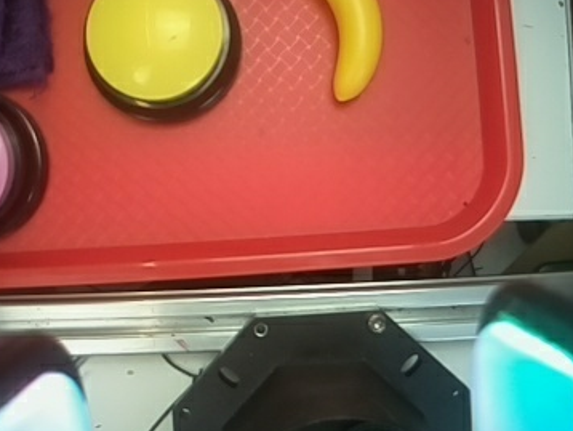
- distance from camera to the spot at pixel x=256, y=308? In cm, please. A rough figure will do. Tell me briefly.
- Somewhere near 31 cm.
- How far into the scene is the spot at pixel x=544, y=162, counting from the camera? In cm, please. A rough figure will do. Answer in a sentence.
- I'd say 33 cm.
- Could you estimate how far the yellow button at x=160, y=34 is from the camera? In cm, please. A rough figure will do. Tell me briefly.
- Somewhere near 28 cm.
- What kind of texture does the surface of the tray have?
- It has a fine, raised crisscross or basket-weave texture.
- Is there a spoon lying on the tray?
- No, there is no spoon in view on the tray.
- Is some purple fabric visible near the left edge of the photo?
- Yes, at the upper left.
